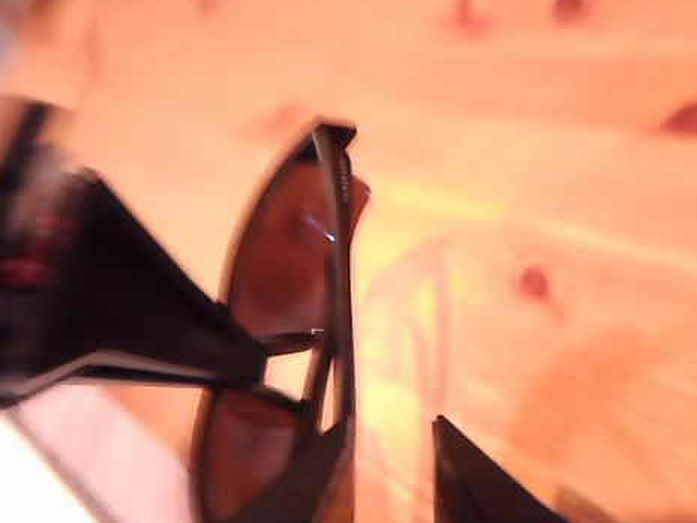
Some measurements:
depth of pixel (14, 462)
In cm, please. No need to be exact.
Somewhere near 44cm.

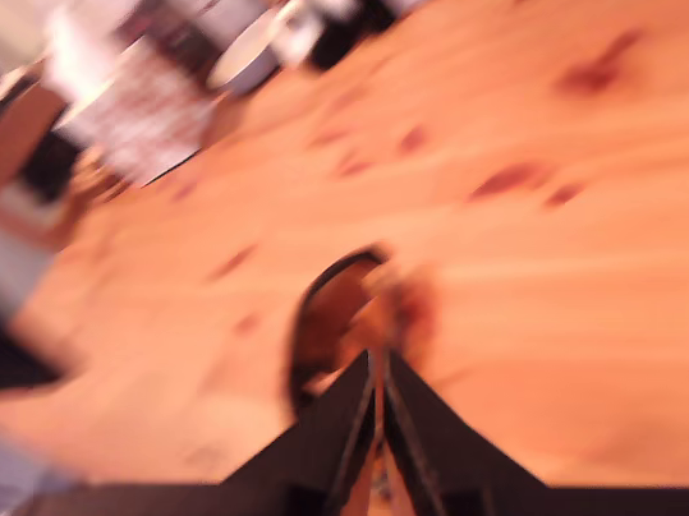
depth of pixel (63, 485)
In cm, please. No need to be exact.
Somewhere near 48cm.

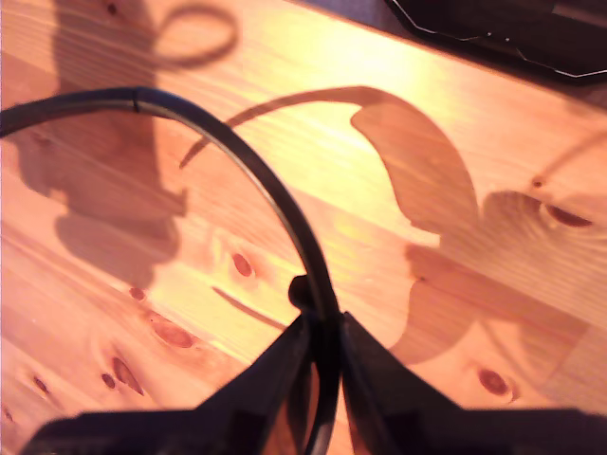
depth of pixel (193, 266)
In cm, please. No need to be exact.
Somewhere near 29cm.

